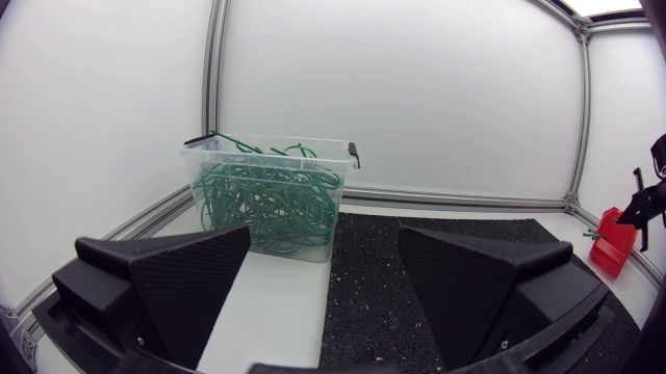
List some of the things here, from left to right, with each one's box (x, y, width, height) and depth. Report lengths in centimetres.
- clear plastic bin: [182, 134, 178, 128], 32.5 cm
- green cable: [193, 131, 149, 122], 33.8 cm
- black speckled mat: [319, 213, 320, 161], 24.7 cm

